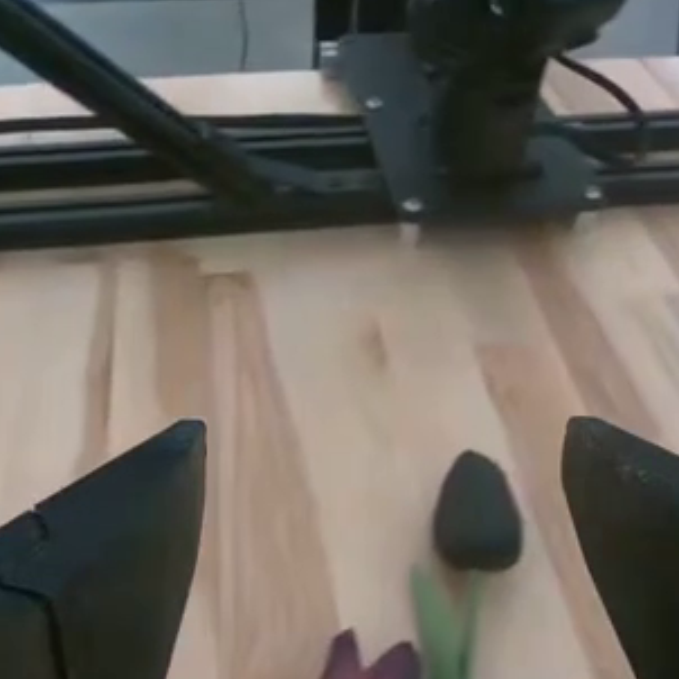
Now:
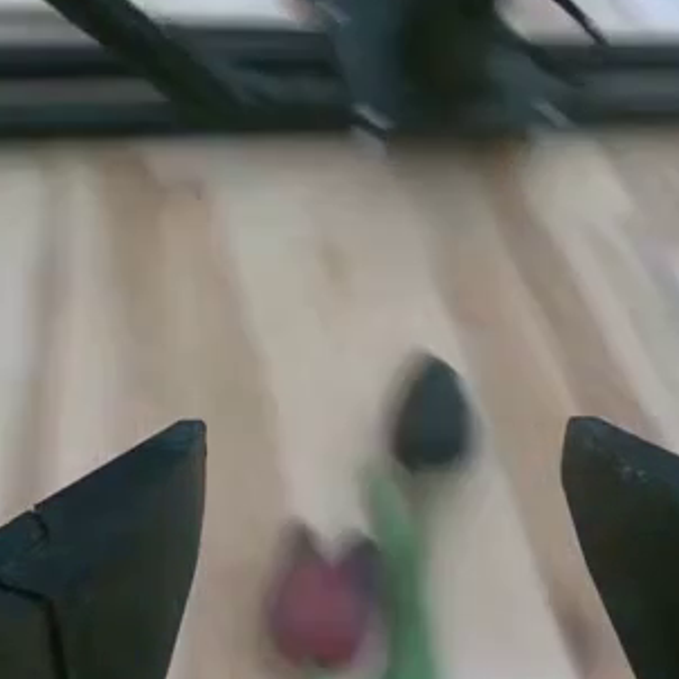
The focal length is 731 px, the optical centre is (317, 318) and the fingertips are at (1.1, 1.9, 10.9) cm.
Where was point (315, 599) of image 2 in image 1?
out of view
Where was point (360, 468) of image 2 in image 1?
[408, 574]
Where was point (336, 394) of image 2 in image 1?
[380, 491]
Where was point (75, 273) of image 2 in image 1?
[122, 371]
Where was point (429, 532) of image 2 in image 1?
[477, 637]
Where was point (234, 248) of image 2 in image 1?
[276, 343]
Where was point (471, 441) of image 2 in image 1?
[517, 537]
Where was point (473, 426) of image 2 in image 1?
[519, 521]
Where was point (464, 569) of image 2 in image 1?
[514, 677]
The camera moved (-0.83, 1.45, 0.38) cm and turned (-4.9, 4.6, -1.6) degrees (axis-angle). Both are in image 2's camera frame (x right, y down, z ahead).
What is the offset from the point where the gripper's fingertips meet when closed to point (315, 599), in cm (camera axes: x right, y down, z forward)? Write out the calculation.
In image 1: out of view, so can't triangulate
Estimated depth ≈ 24.9 cm
Right of the camera = (x − centre x) × depth / focal length = (315 − 317) × 24.9 / 731 = -0.1 cm
Down from the camera = (y − centre y) × depth / focal length = (599 − 318) × 24.9 / 731 = 9.6 cm
Offset = (right, down, depth) − fingertips = (-0.1, 9.6, 24.9) − (1.1, 1.9, 10.9) = (-1.2, 7.7, 14.0) cm
Between the fingers? no
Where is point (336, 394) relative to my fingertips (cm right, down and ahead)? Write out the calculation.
In image 1: (380, 491)
Lens distortion: small
With the camera's turn undone = (380, 491) rotated by (4.9, -4.6, 1.6) degrees = (317, 426)
Disparity in y = 426 − 394 = 32 px
Pixels from centre = 426 − 318 = 108 px
Depth = (focal length × move down − pixels from centre × move ahead) / disparity = (731 × 1.45 − 108 × 0.38) / 32 = (1059.95 − 41.04) / 32 = 1018.91 / 32 = 31.8 cm
Right of the camera = (x − centre x) × depth / focal length = (336 − 317) × 31.8 / 731 = 0.8 cm
Down from the camera = (y − centre y) × depth / focal length = (394 − 318) × 31.8 / 731 = 3.3 cm
Offset = (right, down, depth) − fingertips = (0.8, 3.3, 31.8) − (1.1, 1.9, 10.9) = (-0.3, 1.4, 20.9) cm
Between the fingers? no
